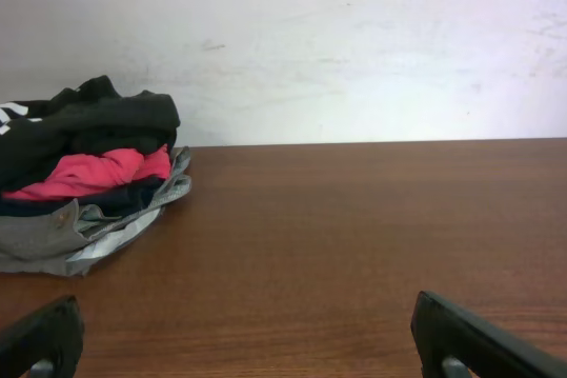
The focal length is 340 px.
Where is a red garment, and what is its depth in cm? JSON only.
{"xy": [86, 174], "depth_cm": 36.3}
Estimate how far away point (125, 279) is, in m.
0.34
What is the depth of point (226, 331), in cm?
29.0
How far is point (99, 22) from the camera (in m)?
0.52
